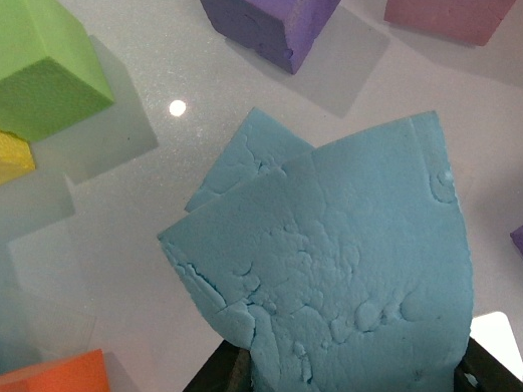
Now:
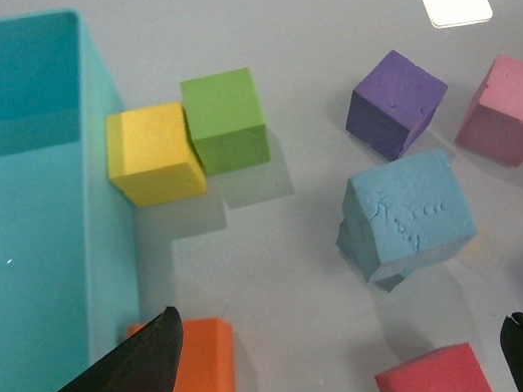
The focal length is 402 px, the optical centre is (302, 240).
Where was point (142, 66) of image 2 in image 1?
out of view
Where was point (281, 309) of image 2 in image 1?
[163, 314]
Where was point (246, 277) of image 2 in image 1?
[111, 278]
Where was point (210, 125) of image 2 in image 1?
out of view
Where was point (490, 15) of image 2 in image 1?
out of view
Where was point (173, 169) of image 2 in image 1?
out of view
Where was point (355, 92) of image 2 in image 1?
out of view
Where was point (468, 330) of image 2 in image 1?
hidden
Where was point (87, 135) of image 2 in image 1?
out of view
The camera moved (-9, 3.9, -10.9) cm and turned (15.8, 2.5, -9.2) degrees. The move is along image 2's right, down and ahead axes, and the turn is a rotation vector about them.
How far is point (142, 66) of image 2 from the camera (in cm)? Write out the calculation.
Same point in image 1: out of view, so can't triangulate
Estimated depth ≈ 41.1 cm
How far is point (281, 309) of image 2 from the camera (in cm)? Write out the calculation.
Same point in image 1: (163, 314)
Lens distortion: small
Without the rotation = (163, 314) rotated by (-15.8, -2.5, 9.2) degrees = (109, 412)
Shift in x = 109 - 281 = -172 px
Pixels from centre = 109 - 302 = -193 px
Depth = (focal length · move right - pixels from centre · move ahead) / shift = (402 · (-9) - (-193) · (-10.9)) / (-172) = (-3618 - 2103.7) / (-172) = -5721.7 / (-172) = 33.3 cm
